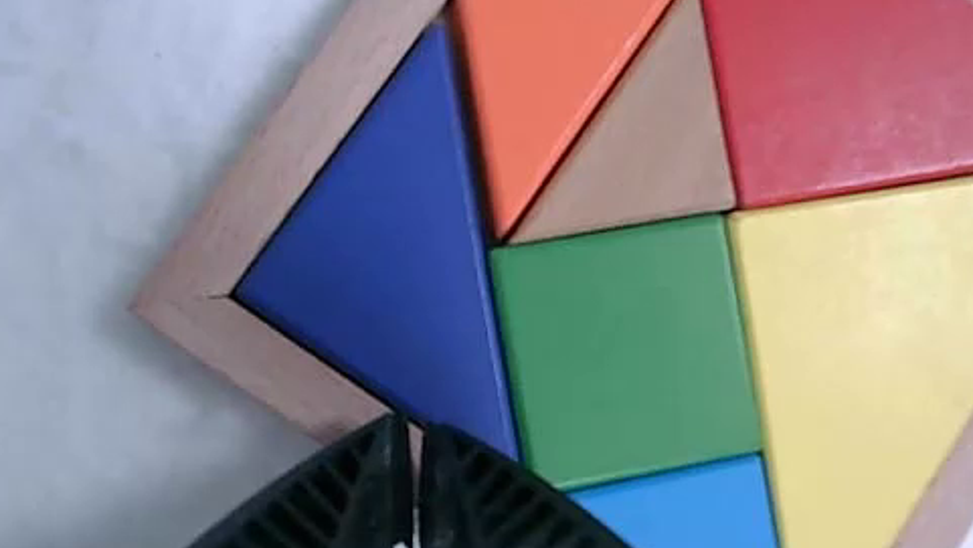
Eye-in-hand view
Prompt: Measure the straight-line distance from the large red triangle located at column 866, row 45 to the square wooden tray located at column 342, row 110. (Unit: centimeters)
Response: about 7.7 centimeters

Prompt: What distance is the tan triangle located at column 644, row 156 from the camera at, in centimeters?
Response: about 12.9 centimeters

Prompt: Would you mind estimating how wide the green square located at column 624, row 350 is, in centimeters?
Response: about 3.4 centimeters

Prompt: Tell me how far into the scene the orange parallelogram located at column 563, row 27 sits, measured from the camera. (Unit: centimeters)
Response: about 12.8 centimeters

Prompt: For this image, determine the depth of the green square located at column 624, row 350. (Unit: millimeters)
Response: about 129 millimeters

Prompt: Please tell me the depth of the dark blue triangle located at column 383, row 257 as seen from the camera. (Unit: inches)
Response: about 5.0 inches

